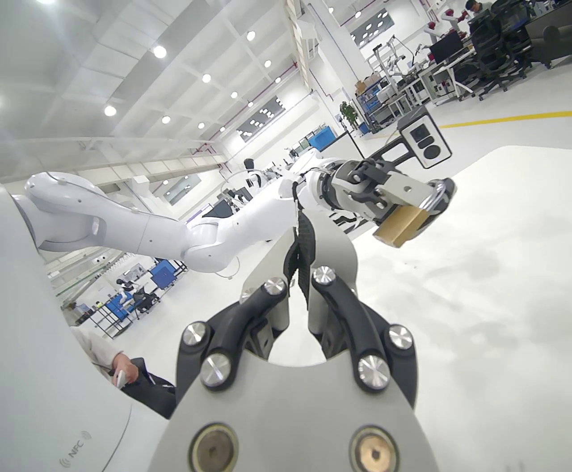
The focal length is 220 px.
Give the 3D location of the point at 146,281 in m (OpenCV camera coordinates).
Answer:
(-3.765, 1.543, 5.494)

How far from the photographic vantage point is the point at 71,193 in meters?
0.35

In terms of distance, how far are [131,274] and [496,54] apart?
8.63m

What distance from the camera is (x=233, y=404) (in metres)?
0.06

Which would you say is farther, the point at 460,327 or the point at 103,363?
the point at 103,363

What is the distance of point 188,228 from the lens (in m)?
0.50

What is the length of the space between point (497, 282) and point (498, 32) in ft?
14.90

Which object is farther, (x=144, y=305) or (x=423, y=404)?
(x=144, y=305)

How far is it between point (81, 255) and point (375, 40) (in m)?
9.47

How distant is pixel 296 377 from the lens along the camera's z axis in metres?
0.07

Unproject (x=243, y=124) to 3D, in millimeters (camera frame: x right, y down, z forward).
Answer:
(-1385, -3102, 6571)

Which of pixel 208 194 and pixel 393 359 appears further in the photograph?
pixel 208 194

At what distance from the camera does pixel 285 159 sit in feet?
20.73

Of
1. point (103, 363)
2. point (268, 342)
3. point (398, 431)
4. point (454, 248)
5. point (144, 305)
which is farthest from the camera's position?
point (144, 305)

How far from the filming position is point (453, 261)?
33.5 cm

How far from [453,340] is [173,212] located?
23.969 feet

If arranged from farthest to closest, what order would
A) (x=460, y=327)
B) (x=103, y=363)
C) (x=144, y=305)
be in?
(x=144, y=305)
(x=103, y=363)
(x=460, y=327)

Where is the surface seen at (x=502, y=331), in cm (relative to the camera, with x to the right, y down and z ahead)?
(23.4, 11.8, 21.5)

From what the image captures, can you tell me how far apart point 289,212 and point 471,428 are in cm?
36.3

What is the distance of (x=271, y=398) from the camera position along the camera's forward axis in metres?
0.06

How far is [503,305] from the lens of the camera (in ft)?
0.77

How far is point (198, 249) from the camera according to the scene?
1.548 ft

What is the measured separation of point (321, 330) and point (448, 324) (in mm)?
258
